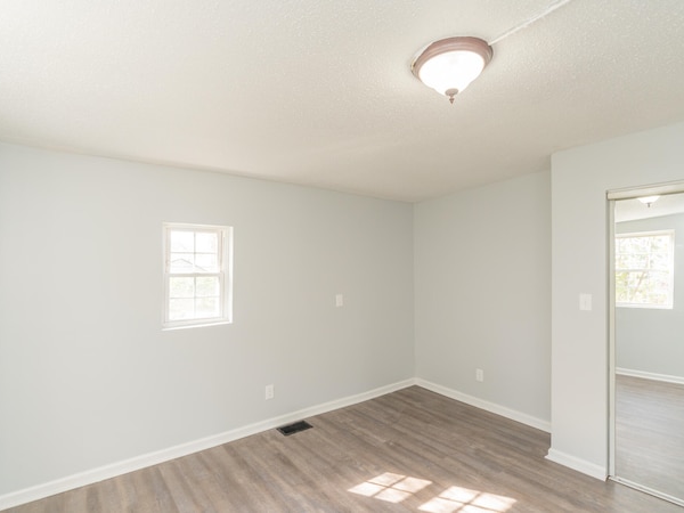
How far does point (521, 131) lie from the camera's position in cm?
239

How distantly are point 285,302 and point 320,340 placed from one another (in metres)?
0.63

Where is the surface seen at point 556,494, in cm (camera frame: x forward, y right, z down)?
(241, 147, 163)

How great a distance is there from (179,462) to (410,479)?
1.88 metres

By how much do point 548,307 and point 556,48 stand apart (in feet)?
8.53

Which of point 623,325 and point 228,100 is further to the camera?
point 623,325

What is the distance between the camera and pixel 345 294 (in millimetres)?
4138

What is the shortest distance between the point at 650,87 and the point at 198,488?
12.2ft

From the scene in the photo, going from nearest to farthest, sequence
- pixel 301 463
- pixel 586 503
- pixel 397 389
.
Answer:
pixel 586 503, pixel 301 463, pixel 397 389

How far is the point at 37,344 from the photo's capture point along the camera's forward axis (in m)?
2.49

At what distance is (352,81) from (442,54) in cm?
46

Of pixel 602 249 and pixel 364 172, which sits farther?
pixel 364 172

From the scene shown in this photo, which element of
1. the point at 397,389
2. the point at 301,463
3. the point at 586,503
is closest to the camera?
the point at 586,503

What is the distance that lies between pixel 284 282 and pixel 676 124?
330 cm

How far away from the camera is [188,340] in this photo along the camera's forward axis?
10.1 ft

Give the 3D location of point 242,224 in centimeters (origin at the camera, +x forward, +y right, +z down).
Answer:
(341, -98, -32)

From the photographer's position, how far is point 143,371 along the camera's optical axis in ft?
9.39

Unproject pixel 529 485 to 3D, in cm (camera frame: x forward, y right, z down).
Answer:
(252, 135, 164)

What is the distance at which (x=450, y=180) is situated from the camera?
3686mm

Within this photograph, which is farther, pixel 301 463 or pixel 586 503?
pixel 301 463

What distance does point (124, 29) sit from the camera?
51.9 inches

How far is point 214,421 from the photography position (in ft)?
10.5

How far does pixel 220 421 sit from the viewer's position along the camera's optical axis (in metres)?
3.22
